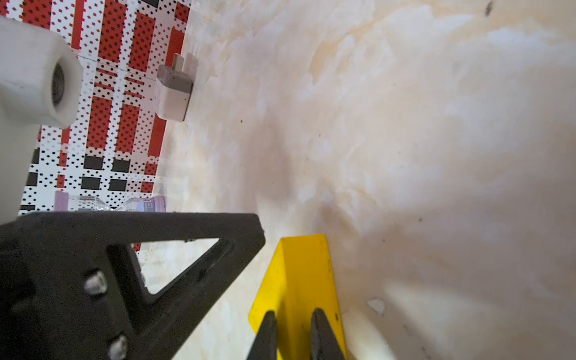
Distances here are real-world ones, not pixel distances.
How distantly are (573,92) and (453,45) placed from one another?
0.036 meters

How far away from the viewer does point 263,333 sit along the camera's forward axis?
0.274 feet

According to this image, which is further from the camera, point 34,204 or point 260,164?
point 34,204

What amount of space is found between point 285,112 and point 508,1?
0.337 feet

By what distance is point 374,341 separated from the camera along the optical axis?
0.328 ft

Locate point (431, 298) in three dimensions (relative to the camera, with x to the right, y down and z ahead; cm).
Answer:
(4.9, 3.8, 8.7)

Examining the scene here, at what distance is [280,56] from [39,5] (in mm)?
311

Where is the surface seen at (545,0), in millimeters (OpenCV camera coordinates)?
(73, -47, 73)

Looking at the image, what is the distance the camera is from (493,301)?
0.246 feet

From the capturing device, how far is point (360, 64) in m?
0.117

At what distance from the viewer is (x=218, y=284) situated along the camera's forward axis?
0.354ft

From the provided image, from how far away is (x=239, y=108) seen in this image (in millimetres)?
194

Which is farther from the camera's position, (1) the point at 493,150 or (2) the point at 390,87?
(2) the point at 390,87

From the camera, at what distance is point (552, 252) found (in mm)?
67

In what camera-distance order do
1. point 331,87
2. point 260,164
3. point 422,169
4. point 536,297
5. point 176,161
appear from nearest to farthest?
1. point 536,297
2. point 422,169
3. point 331,87
4. point 260,164
5. point 176,161

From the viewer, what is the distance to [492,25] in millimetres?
82

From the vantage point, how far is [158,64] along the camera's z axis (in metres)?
0.365

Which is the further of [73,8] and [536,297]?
[73,8]

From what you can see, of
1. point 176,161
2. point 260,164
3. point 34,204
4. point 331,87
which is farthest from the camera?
point 34,204

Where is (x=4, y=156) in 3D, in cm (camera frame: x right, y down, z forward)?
(-11.3, -0.9, 10.1)

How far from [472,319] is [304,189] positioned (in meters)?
0.083

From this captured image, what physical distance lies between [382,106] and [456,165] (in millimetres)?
36
